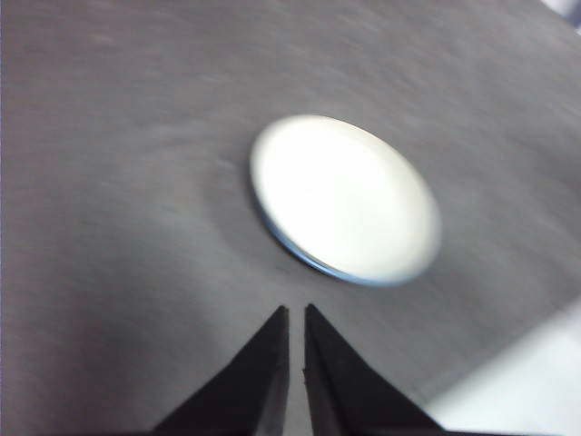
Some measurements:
Input: Estimate depth: the surface at 84,376. Roughly is fine.
Output: 31cm
Input: How far away from the viewer does the surface at 199,357 sit? Roughly is fine.
Output: 34cm
Input: How much more depth does the surface at 251,40 have than the surface at 63,354? Roughly is fine.
Output: 28cm
Input: Find the depth of the surface at 371,236. Roughly is fine.
Output: 45cm
Input: What distance separates the surface at 433,256 from the camera? Roughly is fine.
Output: 46cm
